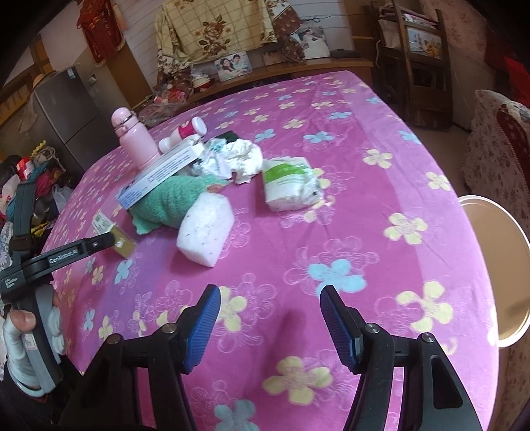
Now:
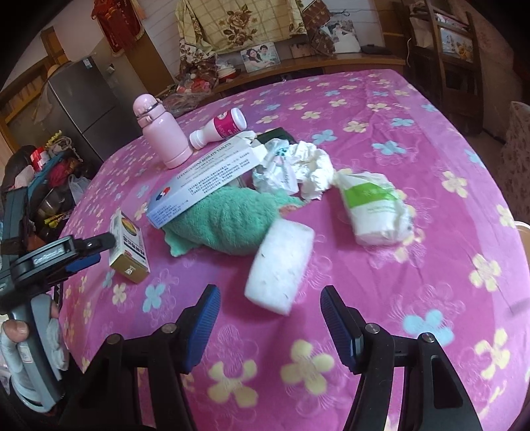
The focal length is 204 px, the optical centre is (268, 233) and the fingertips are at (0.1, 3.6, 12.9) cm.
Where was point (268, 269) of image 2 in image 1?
[191, 225]
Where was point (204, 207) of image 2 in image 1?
[157, 191]
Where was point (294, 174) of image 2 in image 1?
[228, 164]
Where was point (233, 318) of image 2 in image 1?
[177, 275]
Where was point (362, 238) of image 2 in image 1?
[272, 205]
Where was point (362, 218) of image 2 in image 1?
[272, 189]
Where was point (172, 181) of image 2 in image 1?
[137, 176]
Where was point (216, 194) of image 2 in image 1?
[166, 181]
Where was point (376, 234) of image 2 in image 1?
[282, 200]
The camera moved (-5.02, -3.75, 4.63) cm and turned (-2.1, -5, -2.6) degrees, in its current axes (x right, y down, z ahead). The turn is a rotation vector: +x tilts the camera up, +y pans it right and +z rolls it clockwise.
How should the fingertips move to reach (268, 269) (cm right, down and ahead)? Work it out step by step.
Same point in image 1: (191, 225)
Lens distortion: too large to triangulate
Estimated depth ≈ 12.2 cm
Right of the camera = (x − centre x) × depth ÷ focal length = (268 − 268) × 12.2 ÷ 204 = 0.0 cm
Down from the camera = (y − centre y) × depth ÷ focal length = (269 − 233) × 12.2 ÷ 204 = 2.2 cm
Offset = (right, down, depth) − fingertips = (0.0, 2.2, 12.2) − (0.1, 3.6, 12.9) = (-0.1, -1.4, -0.7) cm
Would the fingertips close on that exact spot? maybe
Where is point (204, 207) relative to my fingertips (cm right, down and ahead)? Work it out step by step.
Same point in image 1: (157, 191)
Lens distortion: too large to triangulate
Estimated depth ≈ 16.3 cm
Right of the camera ≈ -5.3 cm
Down from the camera ≈ -2.2 cm
Offset = (right, down, depth) − fingertips = (-5.3, -2.2, 16.3) − (0.1, 3.6, 12.9) = (-5.4, -5.8, 3.4) cm
Would the fingertips close on that exact spot? no
